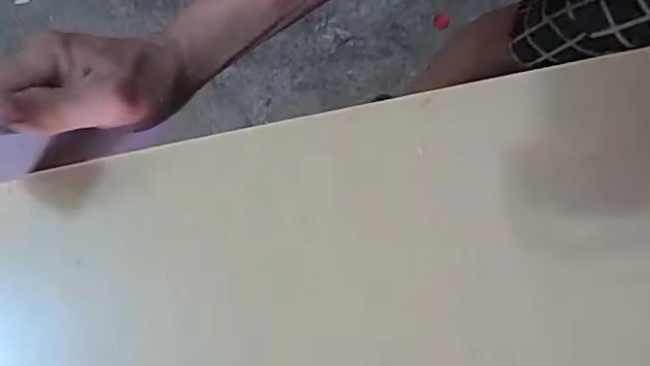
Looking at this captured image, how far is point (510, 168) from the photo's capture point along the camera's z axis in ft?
1.036

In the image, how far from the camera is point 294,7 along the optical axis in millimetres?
343

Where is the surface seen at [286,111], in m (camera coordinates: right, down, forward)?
(-0.089, -0.157, 1.209)

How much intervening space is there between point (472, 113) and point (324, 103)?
925 millimetres

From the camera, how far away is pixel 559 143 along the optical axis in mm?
322

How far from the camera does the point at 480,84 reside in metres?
0.321

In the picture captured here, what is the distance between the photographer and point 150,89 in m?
0.295

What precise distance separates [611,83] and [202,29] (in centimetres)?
23.0

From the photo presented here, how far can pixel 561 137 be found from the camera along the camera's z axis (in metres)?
0.323

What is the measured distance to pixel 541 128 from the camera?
0.321 m

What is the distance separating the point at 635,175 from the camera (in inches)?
12.75

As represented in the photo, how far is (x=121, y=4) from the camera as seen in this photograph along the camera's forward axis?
3.820 ft

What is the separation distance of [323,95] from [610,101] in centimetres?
92.2

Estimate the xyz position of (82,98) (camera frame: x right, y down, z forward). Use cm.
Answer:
(-12.6, -4.4, 27.1)

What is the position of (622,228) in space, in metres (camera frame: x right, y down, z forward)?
(0.153, 0.023, 0.321)

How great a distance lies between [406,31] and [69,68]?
109.1cm

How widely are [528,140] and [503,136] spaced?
1.4cm
